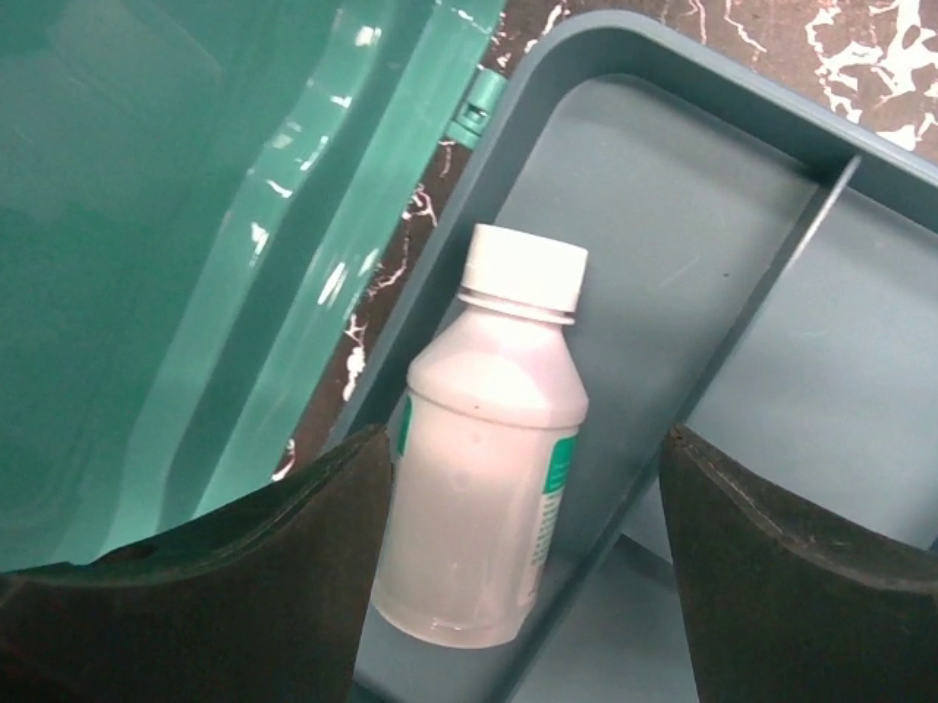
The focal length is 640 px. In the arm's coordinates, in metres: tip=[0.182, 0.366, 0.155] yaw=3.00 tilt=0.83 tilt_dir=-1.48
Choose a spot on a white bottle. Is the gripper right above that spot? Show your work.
White bottle: pixel (493, 413)
Where the gripper would land: (523, 439)
Gap right in the image ≈ -0.004 m
Gap up in the image ≈ 0.008 m
Image right, in the arm's axes = (cos(yaw), sin(yaw)) = (cos(3.00), sin(3.00)) = (-0.990, 0.141)
Image up, in the arm's axes = (-sin(yaw), cos(yaw)) = (-0.141, -0.990)
Move = gap right × image right + gap up × image up = -0.004 × (-0.990, 0.141) + 0.008 × (-0.141, -0.990) = (0.003, -0.008) m
Goal = tip + move = (0.182, 0.366) + (0.003, -0.008) = (0.185, 0.358) m
Distance to move = √(0.003² + (-0.008)²) = 0.009 m
Lined up (within 0.02 m)? 0.009 < 0.02, so yes
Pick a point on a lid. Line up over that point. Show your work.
Lid: pixel (523, 267)
Where the gripper would land: (523, 439)
Gap right in the image ≈ 0.001 m
Gap up in the image ≈ 0.041 m
Image right, in the arm's axes = (cos(yaw), sin(yaw)) = (cos(3.00), sin(3.00)) = (-0.990, 0.141)
Image up, in the arm's axes = (-sin(yaw), cos(yaw)) = (-0.141, -0.990)
Move = gap right × image right + gap up × image up = 0.001 × (-0.990, 0.141) + 0.041 × (-0.141, -0.990) = (-0.007, -0.040) m
Goal = tip + move = (0.182, 0.366) + (-0.007, -0.040) = (0.175, 0.326) m
Distance to move = √((-0.007)² + (-0.040)²) = 0.041 m
Lined up before moving (within 0.02 m)? 0.041 ≥ 0.02, so no
